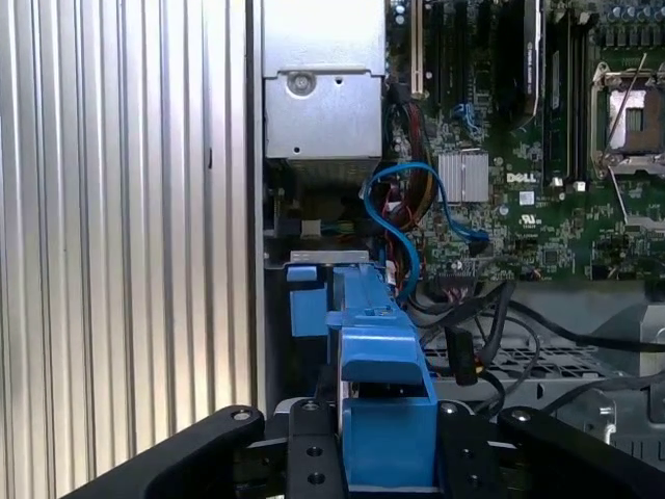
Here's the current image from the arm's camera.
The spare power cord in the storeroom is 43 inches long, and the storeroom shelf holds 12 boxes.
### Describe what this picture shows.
A black gripper holds a blue plastic part over an open computer case with a green circuit board, cables and a silver metal box, beside a ridged metal surface.

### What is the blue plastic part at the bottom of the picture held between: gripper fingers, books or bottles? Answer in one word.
Fingers

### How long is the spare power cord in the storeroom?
The spare power cord is 43 inches long.

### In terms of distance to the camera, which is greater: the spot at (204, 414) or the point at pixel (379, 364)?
spot at (204, 414)

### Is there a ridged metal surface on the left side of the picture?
Yes, a ridged silver metal surface runs down the left side.

